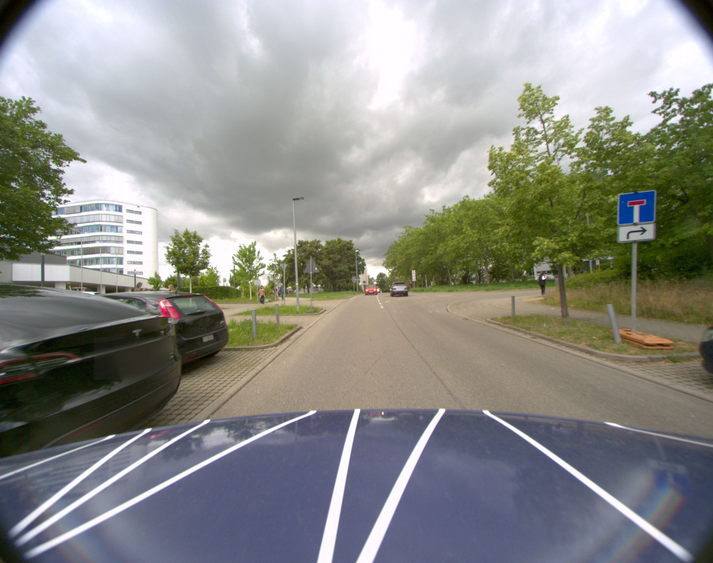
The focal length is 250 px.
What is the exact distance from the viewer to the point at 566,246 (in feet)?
19.8

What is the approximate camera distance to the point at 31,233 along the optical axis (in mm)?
14923

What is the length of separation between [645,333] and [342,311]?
473 inches

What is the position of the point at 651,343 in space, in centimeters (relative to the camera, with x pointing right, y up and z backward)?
(663, -133, -565)

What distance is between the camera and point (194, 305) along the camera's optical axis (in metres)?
4.89

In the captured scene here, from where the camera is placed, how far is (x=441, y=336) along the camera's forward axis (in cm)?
801

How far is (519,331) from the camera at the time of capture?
7673mm

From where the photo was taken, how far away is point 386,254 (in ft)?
214

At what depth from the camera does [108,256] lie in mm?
75315

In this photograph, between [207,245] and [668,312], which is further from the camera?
[207,245]

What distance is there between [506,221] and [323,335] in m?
6.34

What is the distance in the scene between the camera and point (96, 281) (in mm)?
42218

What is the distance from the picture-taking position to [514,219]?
21.5 ft

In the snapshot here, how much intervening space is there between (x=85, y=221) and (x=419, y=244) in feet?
327

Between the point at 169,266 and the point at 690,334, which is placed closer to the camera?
the point at 690,334

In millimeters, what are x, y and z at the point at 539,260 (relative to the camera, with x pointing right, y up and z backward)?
(4166, 555, -5747)

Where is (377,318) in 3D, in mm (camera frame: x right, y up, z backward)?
(971, -1667, -12352)

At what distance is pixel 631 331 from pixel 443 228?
42.3 meters

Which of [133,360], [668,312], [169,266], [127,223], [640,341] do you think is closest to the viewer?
[133,360]

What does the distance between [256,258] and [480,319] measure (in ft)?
72.1

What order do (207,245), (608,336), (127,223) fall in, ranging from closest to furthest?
(608,336) → (207,245) → (127,223)

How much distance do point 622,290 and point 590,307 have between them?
56.7 inches

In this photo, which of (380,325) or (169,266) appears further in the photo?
(169,266)
